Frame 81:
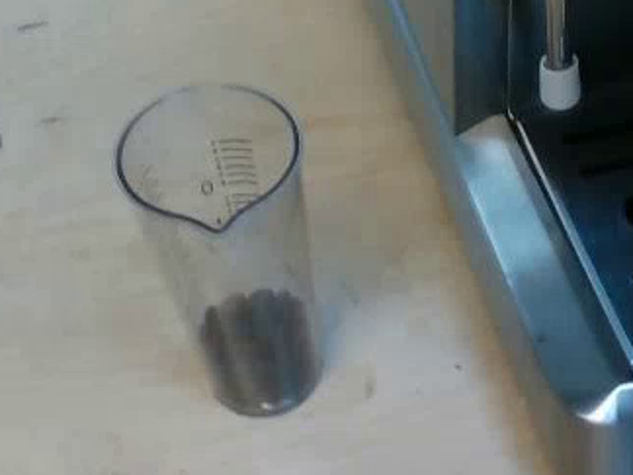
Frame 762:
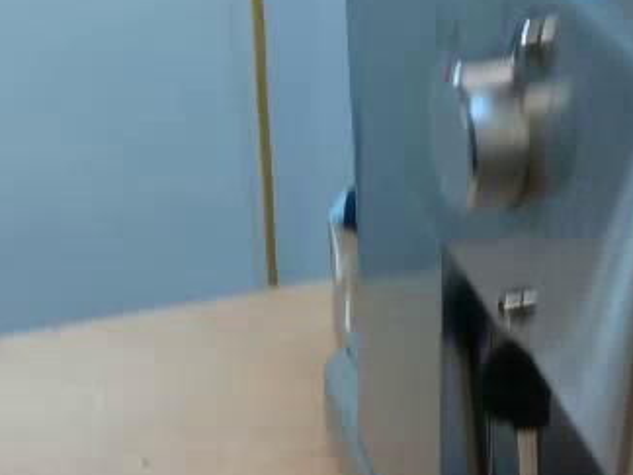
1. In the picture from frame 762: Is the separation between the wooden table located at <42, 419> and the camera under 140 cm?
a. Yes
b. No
a
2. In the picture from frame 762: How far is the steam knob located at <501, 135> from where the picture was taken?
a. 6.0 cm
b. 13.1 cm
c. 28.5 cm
c
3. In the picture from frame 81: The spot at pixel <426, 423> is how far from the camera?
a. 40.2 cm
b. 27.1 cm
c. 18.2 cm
a
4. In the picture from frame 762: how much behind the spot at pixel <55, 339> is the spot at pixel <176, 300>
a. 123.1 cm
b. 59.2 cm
b
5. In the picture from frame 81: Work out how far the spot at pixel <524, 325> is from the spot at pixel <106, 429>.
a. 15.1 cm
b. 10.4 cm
a
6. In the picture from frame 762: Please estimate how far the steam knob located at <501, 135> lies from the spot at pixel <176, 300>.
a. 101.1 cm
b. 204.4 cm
a
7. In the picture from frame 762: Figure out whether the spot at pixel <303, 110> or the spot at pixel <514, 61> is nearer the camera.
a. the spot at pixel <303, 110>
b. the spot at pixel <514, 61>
b
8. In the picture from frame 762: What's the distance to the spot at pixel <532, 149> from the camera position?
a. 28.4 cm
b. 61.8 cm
a
